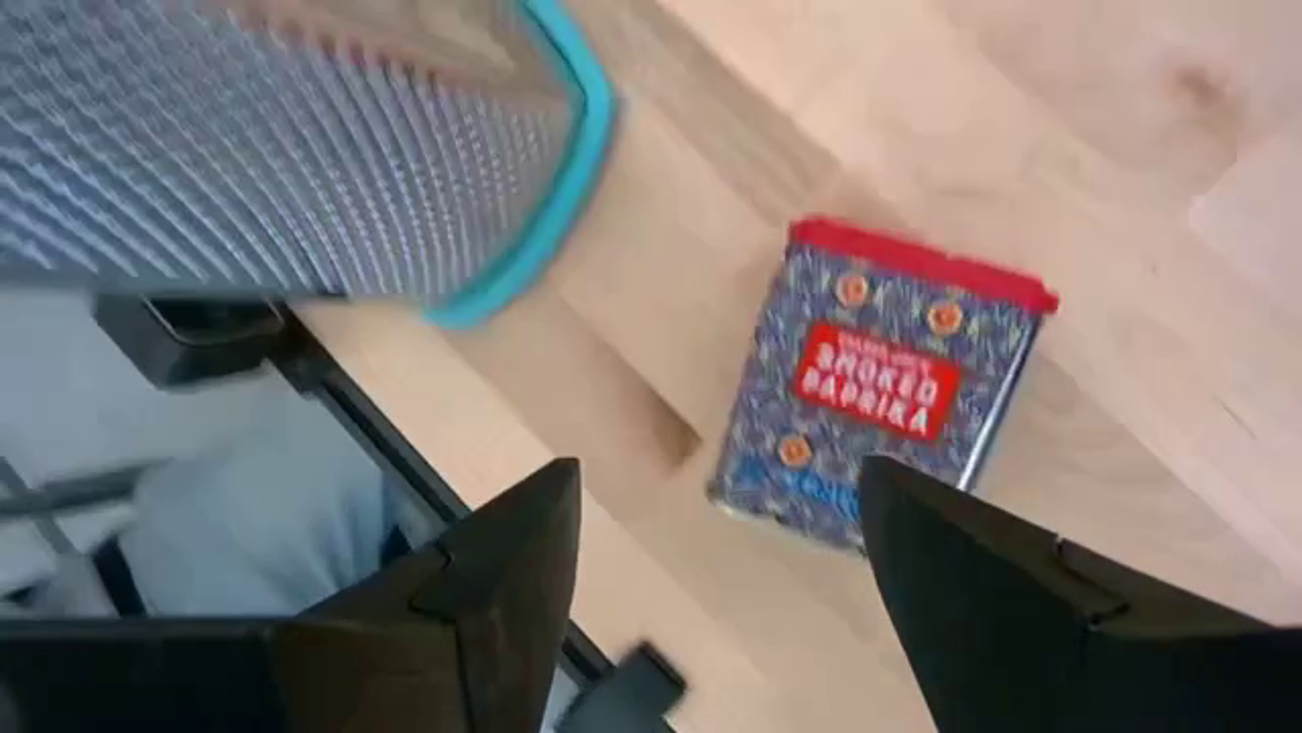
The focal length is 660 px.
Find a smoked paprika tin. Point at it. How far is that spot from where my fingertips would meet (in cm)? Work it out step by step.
Where the fingertips would meet: pixel (717, 482), depth ≈ 10.9 cm
Smoked paprika tin: pixel (898, 326), depth ≈ 15.3 cm
Ahead = object depth - fingertip depth = 15.3 - 10.9 = 4.4 cm
Right of the fingertips ≈ 4.6 cm
Down from the fingertips ≈ -2.9 cm
Distance = √(ahead² + right² + down²) = √(4.4² + 4.6² + (-2.9)²) = 7.0 cm
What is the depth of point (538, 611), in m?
0.081
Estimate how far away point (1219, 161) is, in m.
0.171
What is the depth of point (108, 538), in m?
0.625
